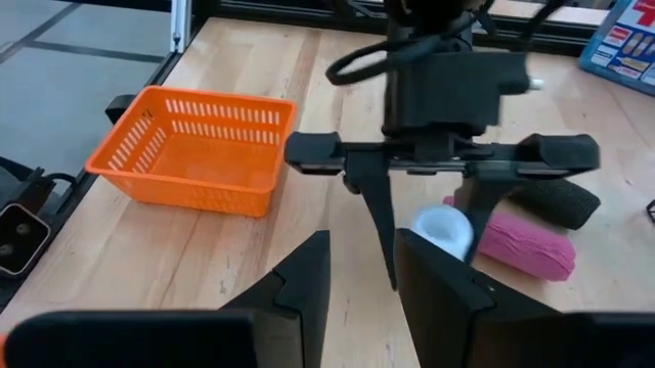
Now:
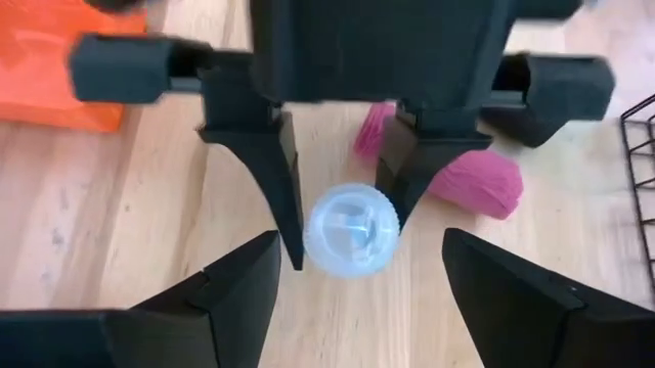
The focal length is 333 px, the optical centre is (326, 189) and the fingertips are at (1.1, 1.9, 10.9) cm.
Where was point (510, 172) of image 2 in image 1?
[561, 241]
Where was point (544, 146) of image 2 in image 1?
[585, 228]
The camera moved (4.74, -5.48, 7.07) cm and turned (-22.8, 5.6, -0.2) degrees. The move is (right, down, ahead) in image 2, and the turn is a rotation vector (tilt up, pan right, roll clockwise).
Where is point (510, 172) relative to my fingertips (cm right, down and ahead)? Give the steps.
In image 1: (561, 241)
Lens distortion: small
Without the rotation = (561, 241) rotated by (22.8, -5.6, 0.2) degrees = (519, 108)
Parallax in y = 108 - 172 = -64 px
Pixels from centre = 108 - 189 = -81 px
Depth = (focal length · move down - pixels from centre · move ahead) / parallax = (333 · (-5.48) - (-81) · 7.07) / (-64) = (-1824.84 - (-572.67)) / (-64) = -1252.17 / (-64) = 19.6 cm
Right of the camera = (x - centre x) · depth / focal length = (510 - 326) · 19.6 / 333 = 10.8 cm
Down from the camera = (y - centre y) · depth / focal length = (172 - 189) · 19.6 / 333 = -1.0 cm
From the fingertips = (right, down, depth) - fingertips = (10.8, -1.0, 19.6) - (1.1, 1.9, 10.9) = (9.7, -2.9, 8.7) cm
Between the fingers? no
